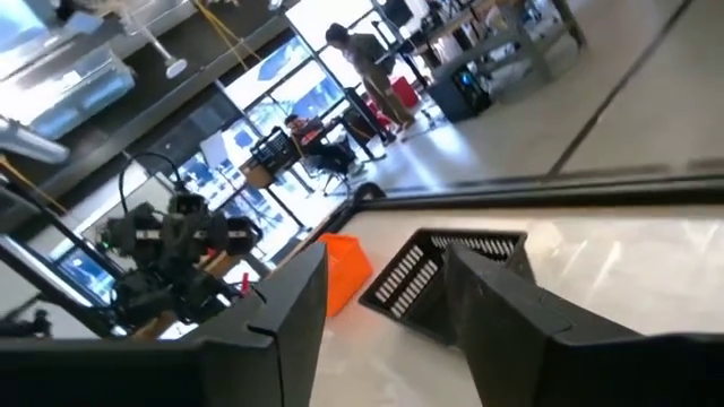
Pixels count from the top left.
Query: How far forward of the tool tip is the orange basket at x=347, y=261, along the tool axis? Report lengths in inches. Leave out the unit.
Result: 14.6
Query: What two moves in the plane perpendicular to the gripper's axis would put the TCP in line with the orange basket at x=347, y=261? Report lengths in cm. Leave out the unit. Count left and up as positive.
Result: 2.8, -21.0
